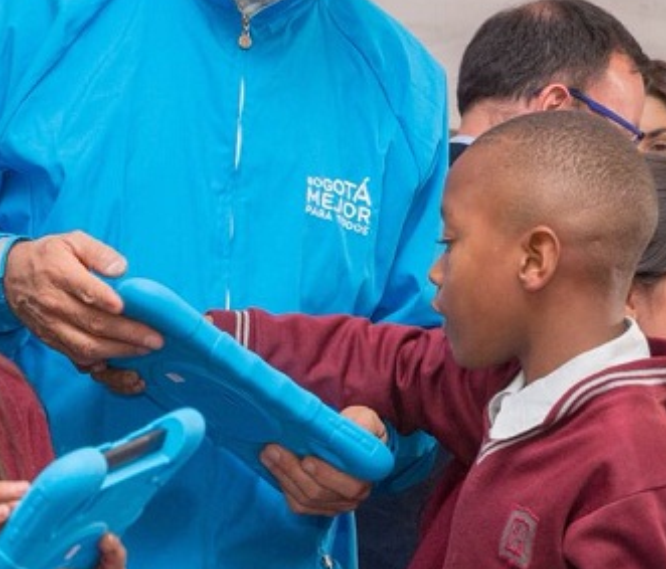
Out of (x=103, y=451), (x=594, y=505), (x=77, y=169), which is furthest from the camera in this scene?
(x=77, y=169)

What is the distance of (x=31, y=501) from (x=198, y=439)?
0.80 ft

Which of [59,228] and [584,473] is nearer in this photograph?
[584,473]

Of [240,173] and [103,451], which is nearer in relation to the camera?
[103,451]

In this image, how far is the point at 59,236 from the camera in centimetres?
205

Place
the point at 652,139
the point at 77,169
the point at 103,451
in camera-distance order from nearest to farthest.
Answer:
1. the point at 103,451
2. the point at 77,169
3. the point at 652,139

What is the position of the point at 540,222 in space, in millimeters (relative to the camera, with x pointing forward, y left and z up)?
(2025, -222, 67)

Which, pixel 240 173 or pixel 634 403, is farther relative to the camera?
pixel 240 173

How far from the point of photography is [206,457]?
225 centimetres

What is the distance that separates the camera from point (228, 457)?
2.26m

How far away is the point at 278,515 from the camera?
7.44ft

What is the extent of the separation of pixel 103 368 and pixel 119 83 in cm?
37

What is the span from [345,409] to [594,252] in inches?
14.9

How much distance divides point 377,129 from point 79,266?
571 mm

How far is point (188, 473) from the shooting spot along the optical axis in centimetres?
224

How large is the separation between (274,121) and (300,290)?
0.70ft

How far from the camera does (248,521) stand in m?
2.25

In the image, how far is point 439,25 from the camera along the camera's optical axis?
499 cm

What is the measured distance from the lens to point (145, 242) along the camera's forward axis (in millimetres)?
2263

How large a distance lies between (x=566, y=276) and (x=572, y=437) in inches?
7.8

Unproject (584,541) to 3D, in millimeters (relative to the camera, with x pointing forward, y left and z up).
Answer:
(1828, -243, -249)

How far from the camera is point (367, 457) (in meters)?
2.05

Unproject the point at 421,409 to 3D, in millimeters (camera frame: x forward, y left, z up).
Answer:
(2255, -105, -148)
